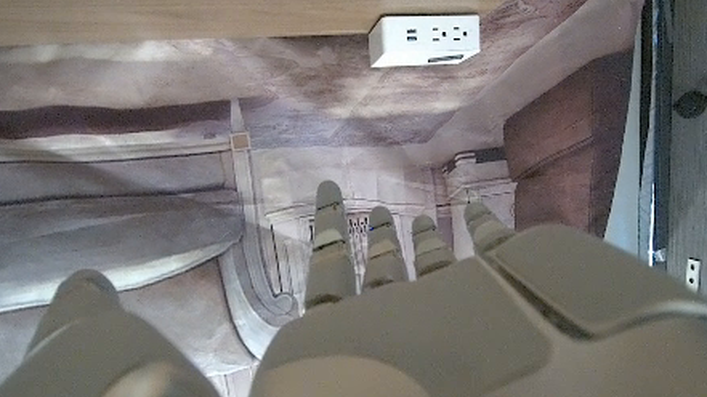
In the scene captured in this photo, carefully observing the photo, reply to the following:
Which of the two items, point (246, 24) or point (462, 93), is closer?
point (246, 24)

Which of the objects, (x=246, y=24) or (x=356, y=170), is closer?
(x=246, y=24)

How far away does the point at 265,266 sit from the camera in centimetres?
52.6

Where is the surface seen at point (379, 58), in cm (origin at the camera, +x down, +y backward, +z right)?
(-18.4, -51.6, 3.6)

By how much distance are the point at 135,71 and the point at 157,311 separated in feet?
0.99

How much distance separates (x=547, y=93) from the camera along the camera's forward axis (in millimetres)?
587

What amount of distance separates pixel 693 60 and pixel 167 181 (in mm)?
2058

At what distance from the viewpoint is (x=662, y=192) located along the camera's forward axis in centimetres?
170.9

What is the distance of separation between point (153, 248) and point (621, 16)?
727mm

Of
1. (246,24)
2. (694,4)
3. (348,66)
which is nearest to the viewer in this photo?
(246,24)

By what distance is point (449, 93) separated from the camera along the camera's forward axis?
593 millimetres

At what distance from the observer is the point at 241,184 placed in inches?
21.27

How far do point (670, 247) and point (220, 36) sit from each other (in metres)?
2.08

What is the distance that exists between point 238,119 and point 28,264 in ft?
1.02

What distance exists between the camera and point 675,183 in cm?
165.3

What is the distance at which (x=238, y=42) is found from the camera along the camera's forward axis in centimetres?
51.9

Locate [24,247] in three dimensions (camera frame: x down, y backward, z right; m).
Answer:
(0.055, -0.431, -0.403)

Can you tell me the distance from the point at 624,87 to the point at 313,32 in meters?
0.47

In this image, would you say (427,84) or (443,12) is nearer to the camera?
(443,12)

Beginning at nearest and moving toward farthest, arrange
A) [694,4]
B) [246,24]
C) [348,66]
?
[246,24]
[348,66]
[694,4]

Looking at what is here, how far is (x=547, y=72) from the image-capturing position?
1.907 ft

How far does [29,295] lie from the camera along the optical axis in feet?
1.42

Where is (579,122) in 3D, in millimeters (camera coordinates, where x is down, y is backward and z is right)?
(-111, -579, 358)
